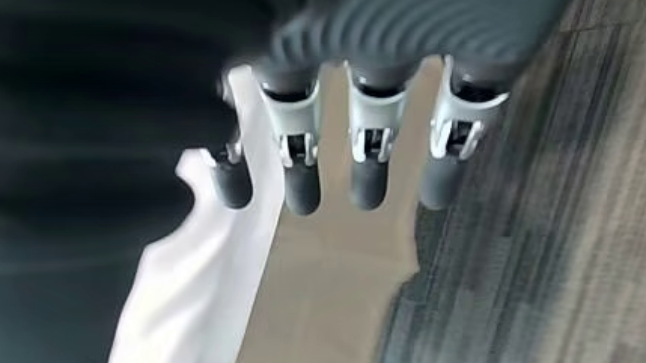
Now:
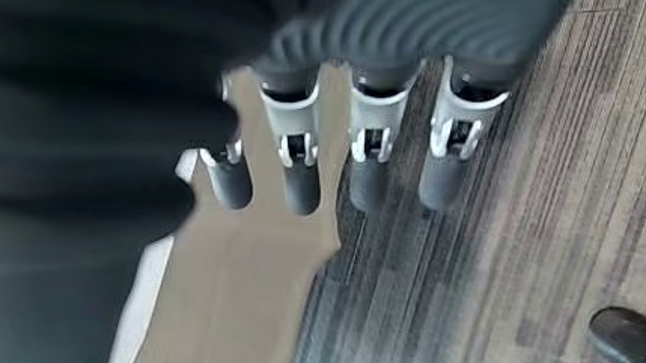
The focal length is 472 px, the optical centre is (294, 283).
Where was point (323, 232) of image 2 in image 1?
[402, 256]
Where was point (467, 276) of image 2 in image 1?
[553, 295]
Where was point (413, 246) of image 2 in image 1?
[493, 263]
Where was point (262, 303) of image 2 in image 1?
[340, 325]
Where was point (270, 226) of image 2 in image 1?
[348, 251]
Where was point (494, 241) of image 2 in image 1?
[584, 259]
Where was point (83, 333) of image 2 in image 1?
on the gripper
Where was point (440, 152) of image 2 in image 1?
on the gripper
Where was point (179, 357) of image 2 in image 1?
out of view
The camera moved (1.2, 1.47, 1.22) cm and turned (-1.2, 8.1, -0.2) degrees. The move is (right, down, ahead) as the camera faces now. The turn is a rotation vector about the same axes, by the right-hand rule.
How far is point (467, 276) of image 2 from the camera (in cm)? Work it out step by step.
Same point in image 1: (553, 295)
Lens distortion: small
Without the rotation = (553, 295) rotated by (1.2, -8.1, 0.2) degrees = (472, 285)
Parallax in y = 285 - 276 = 9 px, too small to triangulate
Estimated depth: about 69.7 cm
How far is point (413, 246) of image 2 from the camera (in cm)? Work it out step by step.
Same point in image 1: (493, 263)
Lens distortion: small
Without the rotation = (493, 263) rotated by (1.2, -8.1, 0.2) degrees = (419, 255)
Parallax in y = 255 - 246 = 9 px, too small to triangulate
Estimated depth: about 75.2 cm
